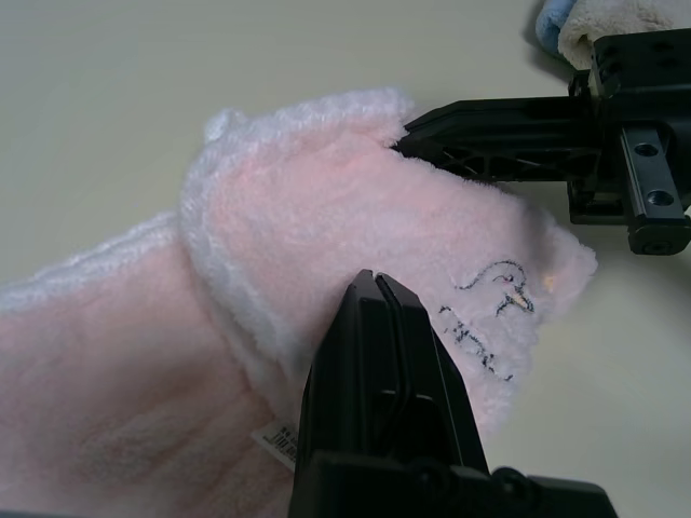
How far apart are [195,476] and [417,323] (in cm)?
9.4

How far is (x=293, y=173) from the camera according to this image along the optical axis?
0.205 m

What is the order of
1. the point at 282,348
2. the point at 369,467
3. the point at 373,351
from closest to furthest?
the point at 369,467
the point at 373,351
the point at 282,348

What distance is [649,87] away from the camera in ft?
0.474

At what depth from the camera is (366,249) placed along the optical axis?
18.9 centimetres

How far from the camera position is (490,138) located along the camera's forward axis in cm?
17.4

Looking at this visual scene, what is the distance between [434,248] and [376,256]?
3.1 cm

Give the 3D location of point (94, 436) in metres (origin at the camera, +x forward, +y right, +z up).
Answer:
(0.148, -0.088, -0.061)

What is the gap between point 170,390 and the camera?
16.0 centimetres

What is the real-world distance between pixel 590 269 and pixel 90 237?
21.2 cm

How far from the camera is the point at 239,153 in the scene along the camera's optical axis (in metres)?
0.201

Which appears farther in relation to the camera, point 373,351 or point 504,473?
point 373,351

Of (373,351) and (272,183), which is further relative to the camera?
(272,183)

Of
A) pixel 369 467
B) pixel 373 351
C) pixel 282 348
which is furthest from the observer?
pixel 282 348

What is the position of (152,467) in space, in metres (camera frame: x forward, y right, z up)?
(0.147, -0.067, -0.072)

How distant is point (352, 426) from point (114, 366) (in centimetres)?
10.9

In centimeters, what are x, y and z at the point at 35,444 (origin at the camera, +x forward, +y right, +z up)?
(14.3, -10.5, -6.2)

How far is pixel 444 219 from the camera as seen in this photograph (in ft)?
0.685

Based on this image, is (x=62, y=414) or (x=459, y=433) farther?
(x=62, y=414)

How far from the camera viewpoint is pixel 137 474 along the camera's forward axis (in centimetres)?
14.5

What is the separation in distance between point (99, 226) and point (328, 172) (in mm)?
104

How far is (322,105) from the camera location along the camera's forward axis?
0.221 m
